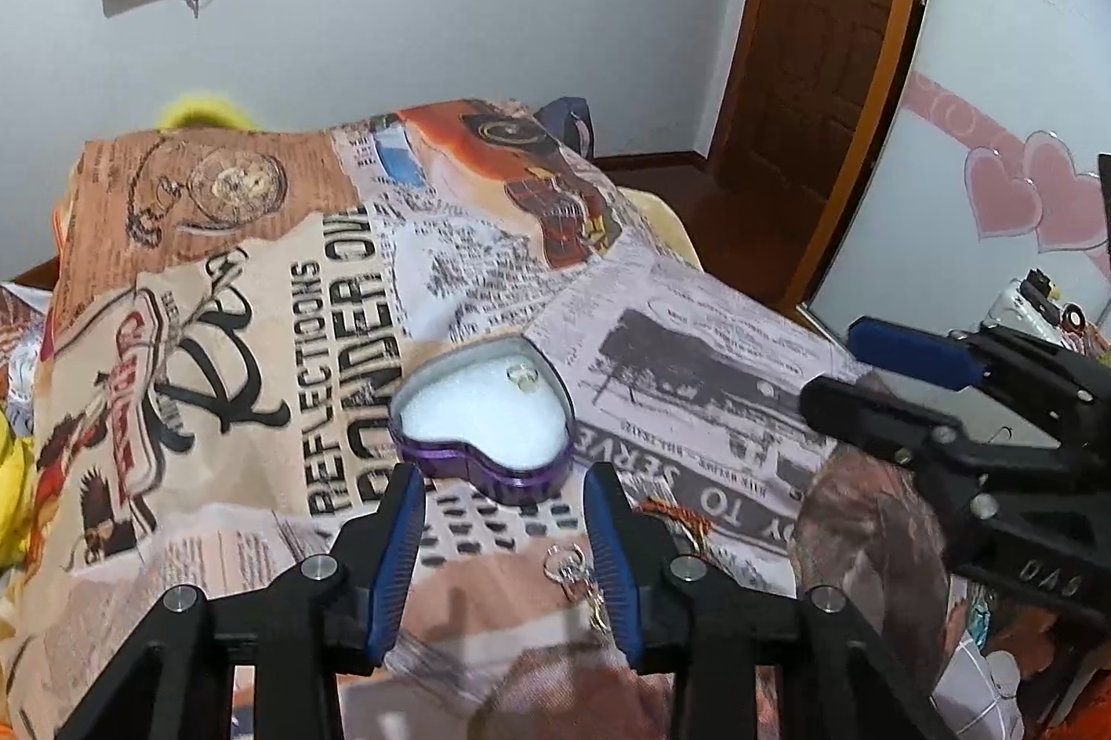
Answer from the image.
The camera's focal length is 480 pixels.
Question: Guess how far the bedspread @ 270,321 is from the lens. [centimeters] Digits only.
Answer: 31.4

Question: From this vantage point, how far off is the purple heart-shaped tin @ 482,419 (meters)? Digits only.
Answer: 0.259

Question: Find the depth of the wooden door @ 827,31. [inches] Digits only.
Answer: 47.2

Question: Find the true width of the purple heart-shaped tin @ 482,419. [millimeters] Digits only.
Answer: 100

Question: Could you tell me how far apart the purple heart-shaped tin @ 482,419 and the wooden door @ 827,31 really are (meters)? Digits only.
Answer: 1.989

